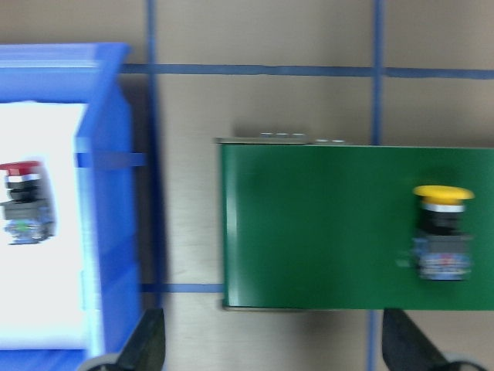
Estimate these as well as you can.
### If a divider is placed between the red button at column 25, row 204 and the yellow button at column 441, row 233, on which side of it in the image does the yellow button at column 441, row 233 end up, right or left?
right

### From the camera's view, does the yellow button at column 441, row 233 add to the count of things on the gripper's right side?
yes

